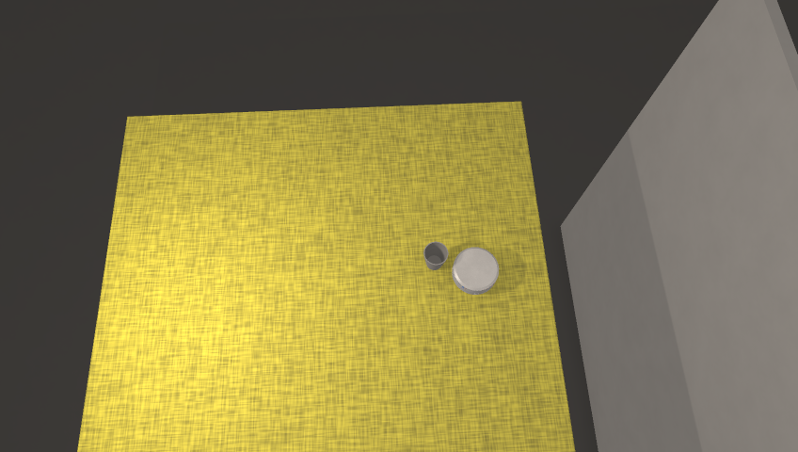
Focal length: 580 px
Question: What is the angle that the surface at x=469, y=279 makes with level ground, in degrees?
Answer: 1

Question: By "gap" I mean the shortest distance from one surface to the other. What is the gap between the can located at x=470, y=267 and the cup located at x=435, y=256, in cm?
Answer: 1.7

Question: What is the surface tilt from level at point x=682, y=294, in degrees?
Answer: 90

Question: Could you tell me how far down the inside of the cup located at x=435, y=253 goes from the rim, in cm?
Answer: 5.1

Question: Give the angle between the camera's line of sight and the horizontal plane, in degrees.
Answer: 68

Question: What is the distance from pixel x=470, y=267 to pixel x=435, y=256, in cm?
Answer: 7.9

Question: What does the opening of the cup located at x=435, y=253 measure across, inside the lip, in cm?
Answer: 4.2

